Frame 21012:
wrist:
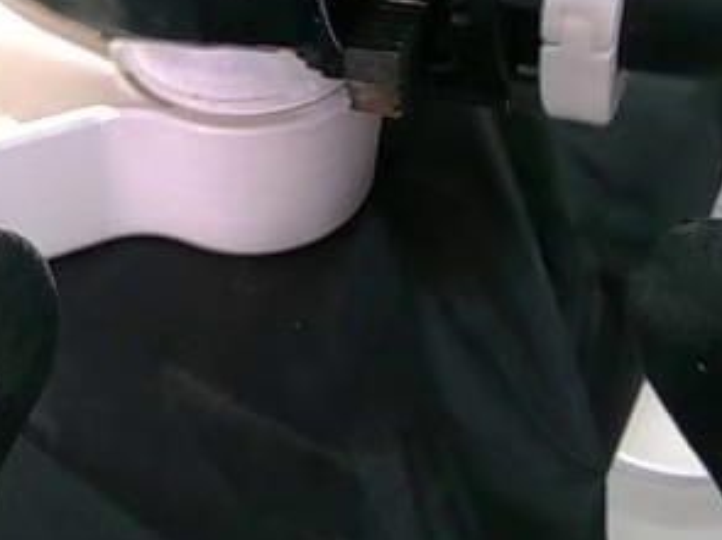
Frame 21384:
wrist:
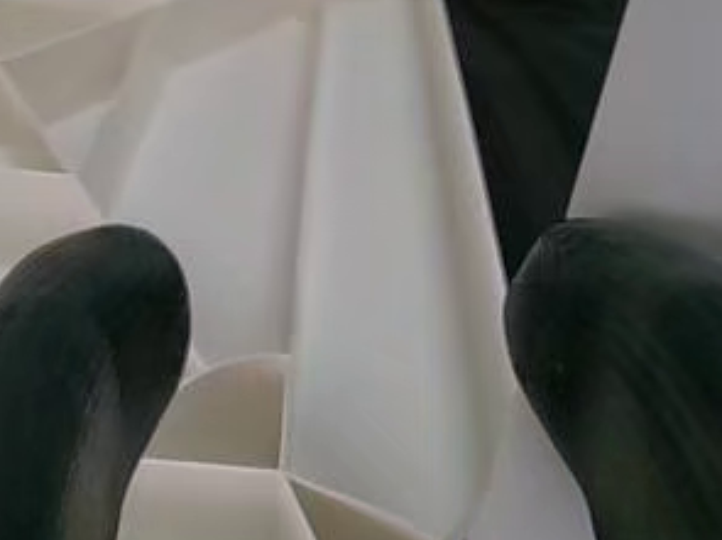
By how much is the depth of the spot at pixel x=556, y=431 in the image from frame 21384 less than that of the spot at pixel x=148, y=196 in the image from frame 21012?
9.2 cm
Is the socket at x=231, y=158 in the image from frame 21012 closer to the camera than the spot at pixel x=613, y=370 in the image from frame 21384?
no
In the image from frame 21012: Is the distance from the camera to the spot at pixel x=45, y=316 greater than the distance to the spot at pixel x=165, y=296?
no
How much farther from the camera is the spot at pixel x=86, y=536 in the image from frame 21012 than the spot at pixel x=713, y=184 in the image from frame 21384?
6.0 cm
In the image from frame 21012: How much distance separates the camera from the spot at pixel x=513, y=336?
18.9 cm
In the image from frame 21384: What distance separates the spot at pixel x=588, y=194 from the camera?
10.3 cm
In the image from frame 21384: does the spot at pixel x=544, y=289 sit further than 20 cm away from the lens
no
